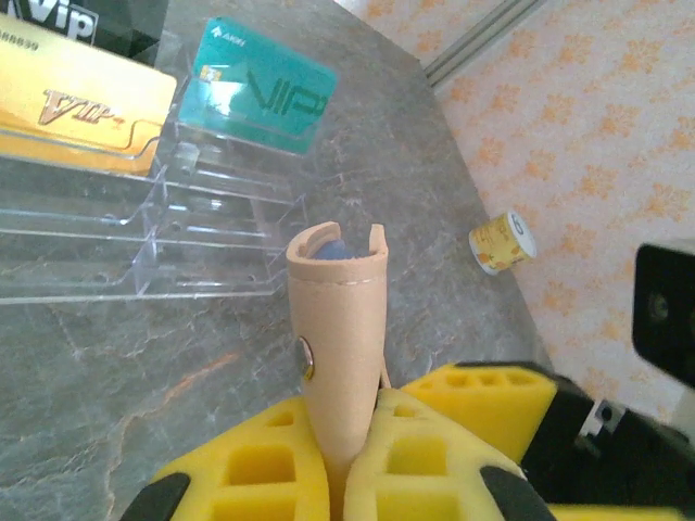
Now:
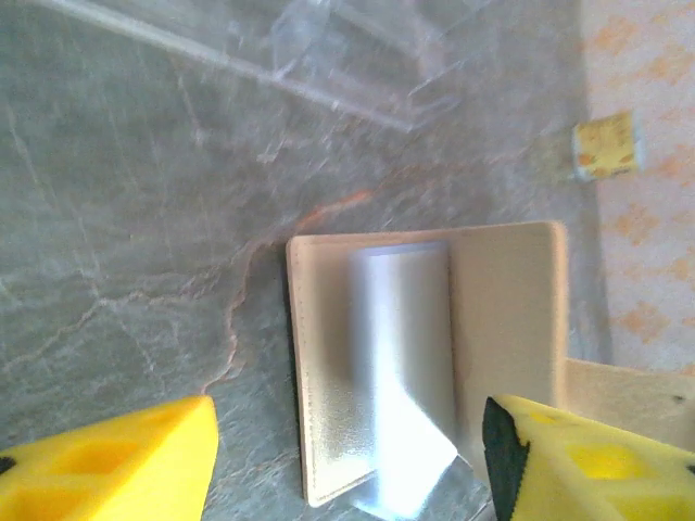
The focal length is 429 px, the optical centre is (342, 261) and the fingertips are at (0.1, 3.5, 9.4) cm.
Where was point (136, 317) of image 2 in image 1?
[25, 496]
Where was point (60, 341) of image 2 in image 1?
out of view
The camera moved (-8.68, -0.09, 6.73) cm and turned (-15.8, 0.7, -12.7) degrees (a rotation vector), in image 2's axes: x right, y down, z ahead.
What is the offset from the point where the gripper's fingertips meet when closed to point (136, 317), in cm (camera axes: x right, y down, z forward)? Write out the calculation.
Same point in image 1: (25, 496)
Lens distortion: small
With the camera's turn undone = (25, 496) rotated by (15.8, -0.7, 12.7) degrees = (15, 294)
Shift in x = 15 − 136 = -121 px
Pixels from centre = 15 − 342 = -327 px
Depth = (focal length × move right − pixels from centre × move ahead) / shift = (429 × (-8.68) − (-327) × 6.73) / (-121) = (-3723.72 − (-2200.71)) / (-121) = -1523.01 / (-121) = 12.6 cm
Right of the camera = (x − centre x) × depth / focal length = (136 − 342) × 12.6 / 429 = -6.1 cm
Down from the camera = (y − centre y) × depth / focal length = (317 − 261) × 12.6 / 429 = 1.6 cm
Offset = (right, down, depth) − fingertips = (-6.1, 1.6, 12.6) − (0.1, 3.5, 9.4) = (-6.2, -1.9, 3.2) cm
Would the fingertips close on that exact spot? no
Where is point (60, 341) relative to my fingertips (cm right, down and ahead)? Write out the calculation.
Same point in image 1: out of view, so can't triangulate
Estimated depth ≈ 10.8 cm
Right of the camera = (x − centre x) × depth / focal length = (60 − 342) × 10.8 / 429 = -7.1 cm
Down from the camera = (y − centre y) × depth / focal length = (341 − 261) × 10.8 / 429 = 2.0 cm
Offset = (right, down, depth) − fingertips = (-7.1, 2.0, 10.8) − (0.1, 3.5, 9.4) = (-7.2, -1.5, 1.4) cm
Would the fingertips close on that exact spot? no
